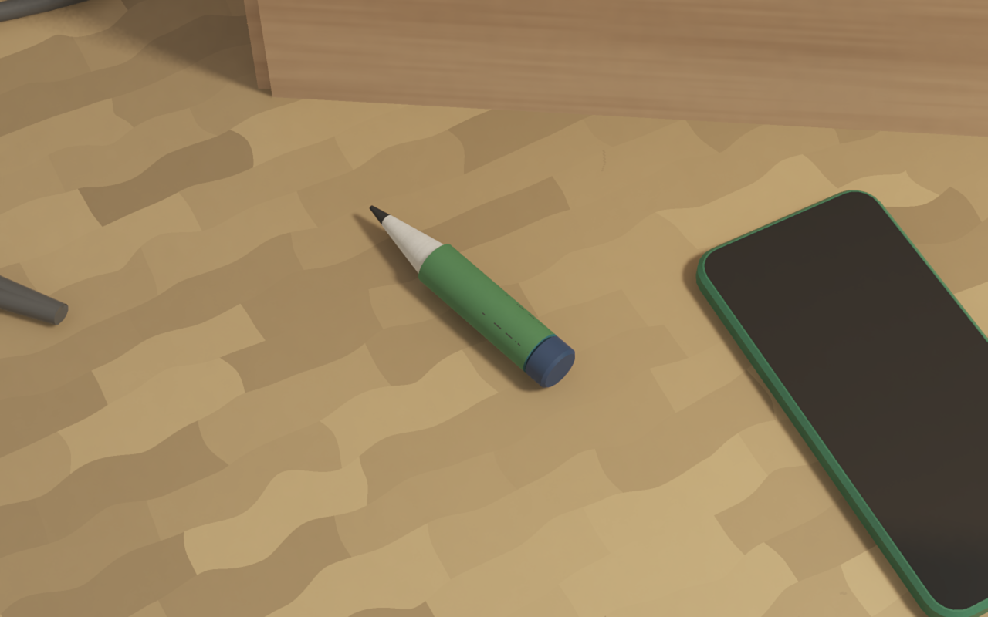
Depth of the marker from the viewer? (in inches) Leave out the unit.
21.2
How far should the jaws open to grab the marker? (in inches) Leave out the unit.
0.6
